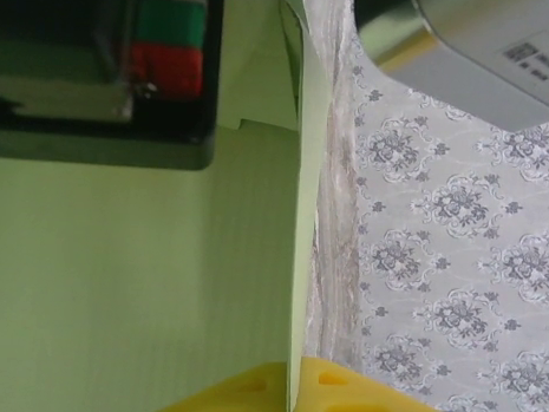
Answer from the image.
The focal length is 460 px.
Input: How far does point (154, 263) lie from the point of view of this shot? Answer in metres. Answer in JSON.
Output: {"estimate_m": 0.149}
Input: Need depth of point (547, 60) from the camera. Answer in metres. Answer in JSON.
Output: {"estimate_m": 0.070}
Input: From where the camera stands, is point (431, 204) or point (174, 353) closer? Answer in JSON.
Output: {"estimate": "point (174, 353)"}
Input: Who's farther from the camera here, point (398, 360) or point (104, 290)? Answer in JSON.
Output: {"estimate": "point (398, 360)"}
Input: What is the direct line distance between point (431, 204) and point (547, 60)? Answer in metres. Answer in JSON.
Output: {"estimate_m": 0.413}
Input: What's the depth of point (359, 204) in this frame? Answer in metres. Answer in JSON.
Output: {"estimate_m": 0.498}
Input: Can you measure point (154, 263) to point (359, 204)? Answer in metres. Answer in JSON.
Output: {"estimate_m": 0.373}
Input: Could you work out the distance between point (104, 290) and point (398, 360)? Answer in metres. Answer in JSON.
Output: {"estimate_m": 0.429}
